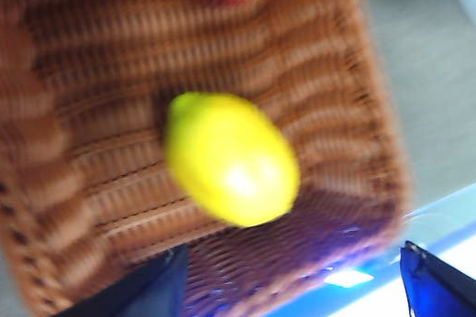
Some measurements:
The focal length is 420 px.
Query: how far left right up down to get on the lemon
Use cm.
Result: About 3.2 cm to the left and 0.6 cm up.
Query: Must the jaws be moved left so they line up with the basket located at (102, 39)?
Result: Yes
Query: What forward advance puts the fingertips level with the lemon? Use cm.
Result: About 8.0 cm along the axis.
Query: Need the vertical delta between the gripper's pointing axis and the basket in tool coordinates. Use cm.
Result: I'd say 6.0 cm up.
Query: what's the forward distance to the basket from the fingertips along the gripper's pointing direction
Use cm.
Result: The basket: 11.8 cm.
